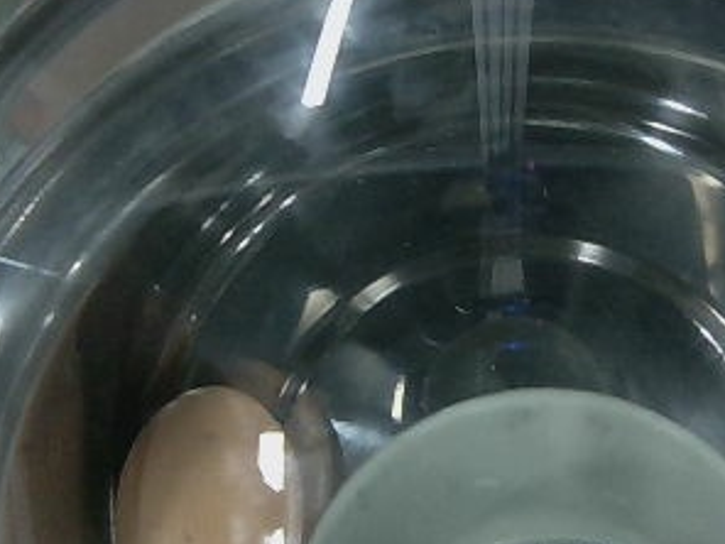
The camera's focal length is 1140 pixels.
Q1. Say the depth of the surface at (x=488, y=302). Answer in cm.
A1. 29.0 cm

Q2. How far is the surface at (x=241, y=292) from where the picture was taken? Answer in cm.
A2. 27.5 cm

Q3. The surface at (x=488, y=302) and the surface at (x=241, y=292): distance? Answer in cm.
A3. 6.3 cm

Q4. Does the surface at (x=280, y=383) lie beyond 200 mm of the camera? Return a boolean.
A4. True

